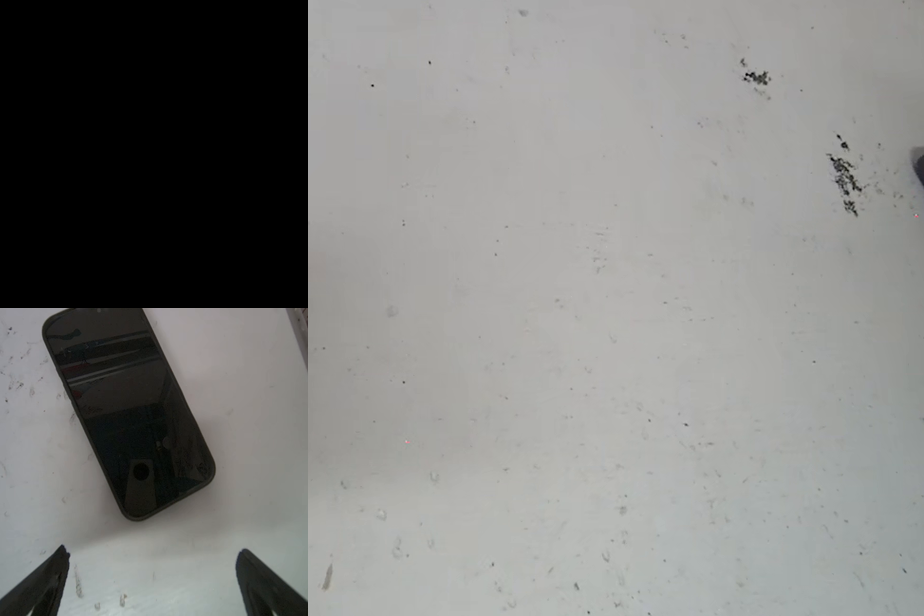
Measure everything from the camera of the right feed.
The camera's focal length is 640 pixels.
depth of point <781, 353>: 41 centimeters
Euclidean distance point <472, 151> to point <483, 354>: 11 centimeters
measured depth of point <590, 258>: 36 centimeters
